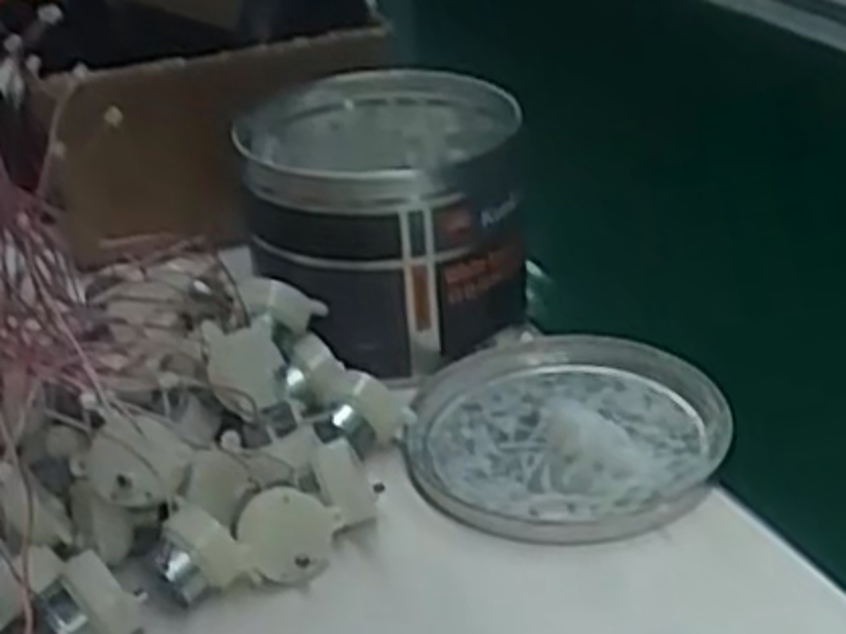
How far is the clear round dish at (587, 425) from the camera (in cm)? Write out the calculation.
Edges: (404, 437), (732, 437)
Real span: about 13.6 cm
Span in the image = 732 - 404 = 328 px
Focal length: about 1280 px
Distance from the camera = focal length * real span / span in the image = 1280 * 13.6 / 328 = 53.1 cm
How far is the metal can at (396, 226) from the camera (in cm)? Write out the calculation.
Edges: (394, 68), (394, 382)
Real span: about 14.8 cm
Span in the image = 382 - 68 = 314 px
Distance from the camera = focal length * real span / span in the image = 1280 * 14.8 / 314 = 60.3 cm
